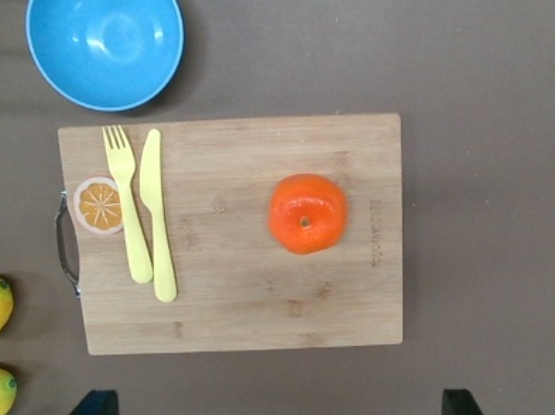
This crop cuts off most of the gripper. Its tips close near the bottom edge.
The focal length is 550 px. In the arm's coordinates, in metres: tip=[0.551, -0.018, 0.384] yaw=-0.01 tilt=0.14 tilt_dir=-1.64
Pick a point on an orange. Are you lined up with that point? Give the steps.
Orange: at (307, 209)
Going straight down, the gripper lands at: (308, 174)
Offset right in the picture ≈ -0.002 m
Offset up in the picture ≈ -0.023 m
Picture right, in the arm's axes = (cos(yaw), sin(yaw)) = (cos(-0.01), sin(-0.01)) = (1.000, -0.010)
Picture up, in the arm's axes = (-sin(yaw), cos(yaw)) = (0.010, 1.000)
Move = offset right · picture right + offset up · picture up = -0.002 · (1.000, -0.010) + (-0.023) · (0.010, 1.000) = (-0.002, -0.023) m
New position = tip + move = (0.551, -0.018) + (-0.002, -0.023) = (0.549, -0.041) m
Length of the move = √((-0.002)² + (-0.023)²) = 0.023 m
Lined up (within 0.02 m)? 0.023 ≥ 0.02, so no
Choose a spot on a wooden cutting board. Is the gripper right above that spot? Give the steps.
Wooden cutting board: at (250, 295)
Going straight down, the gripper lands at: (308, 174)
Offset right in the picture ≈ -0.063 m
Offset up in the picture ≈ -0.128 m
Picture right, in the arm's axes = (cos(yaw), sin(yaw)) = (cos(-0.01), sin(-0.01)) = (1.000, -0.010)
Picture up, in the arm's axes = (-sin(yaw), cos(yaw)) = (0.010, 1.000)
Move = offset right · picture right + offset up · picture up = -0.063 · (1.000, -0.010) + (-0.128) · (0.010, 1.000) = (-0.064, -0.127) m
New position = tip + move = (0.551, -0.018) + (-0.064, -0.127) = (0.487, -0.145) m
Length of the move = √((-0.064)² + (-0.127)²) = 0.142 m
Lined up (within 0.02 m)? 0.142 ≥ 0.02, so no
